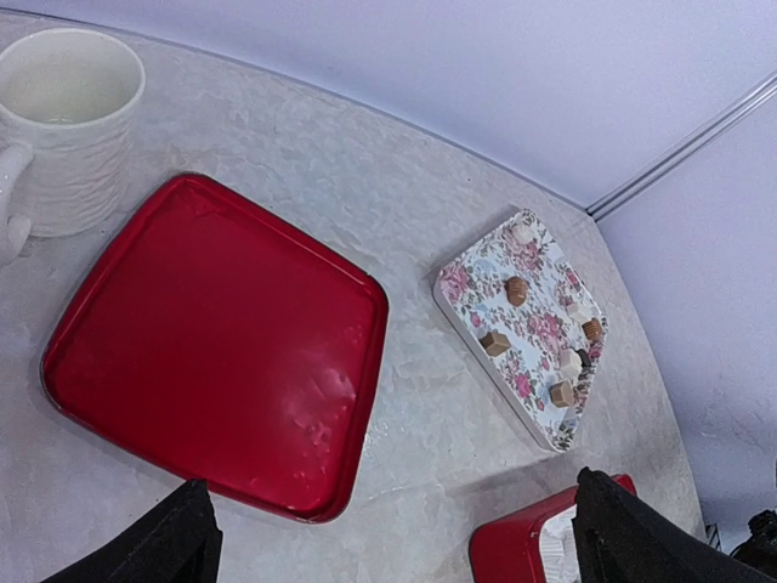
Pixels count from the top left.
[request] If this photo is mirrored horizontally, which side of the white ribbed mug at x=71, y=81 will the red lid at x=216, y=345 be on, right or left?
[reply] left
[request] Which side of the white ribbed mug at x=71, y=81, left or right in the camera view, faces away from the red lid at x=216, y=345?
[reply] left
